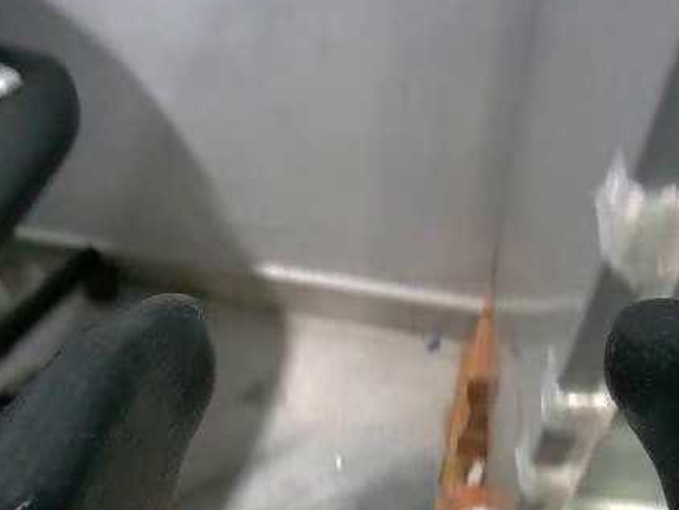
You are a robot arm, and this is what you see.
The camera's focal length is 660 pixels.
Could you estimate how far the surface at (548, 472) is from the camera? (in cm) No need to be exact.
36 cm

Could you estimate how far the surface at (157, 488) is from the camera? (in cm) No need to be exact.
8 cm

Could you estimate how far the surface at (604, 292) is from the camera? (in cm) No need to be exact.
25 cm

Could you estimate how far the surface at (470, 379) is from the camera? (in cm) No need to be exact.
73 cm

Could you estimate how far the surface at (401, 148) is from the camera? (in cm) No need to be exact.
78 cm

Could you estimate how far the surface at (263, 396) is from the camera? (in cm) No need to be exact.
93 cm

